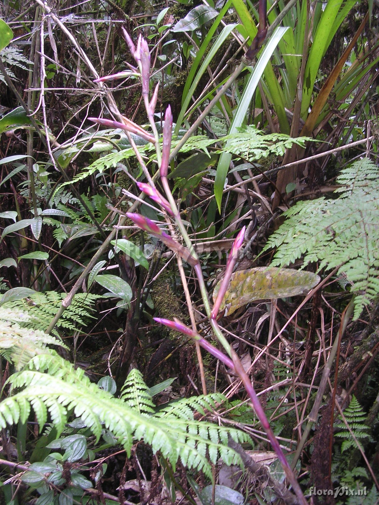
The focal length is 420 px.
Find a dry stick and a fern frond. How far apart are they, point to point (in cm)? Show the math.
Dry stick: at (280, 169), depth: about 88.7 cm
Fern frond: at (259, 143), depth: about 75.6 cm
Offset across the image: about 6.8 cm
Depth offset = 88.7 - 75.6 = 13.1 cm
Distance = sqrt(offset across the image^2 + depth offset^2) = sqrt(6.8^2 + 13.1^2) = 14.8 cm
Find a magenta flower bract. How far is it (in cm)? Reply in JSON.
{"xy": [228, 272], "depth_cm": 49.7}
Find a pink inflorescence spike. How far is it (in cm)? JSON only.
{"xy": [166, 142], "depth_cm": 51.2}
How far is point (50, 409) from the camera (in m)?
0.45
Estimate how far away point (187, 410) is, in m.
0.58
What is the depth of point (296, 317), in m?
0.89
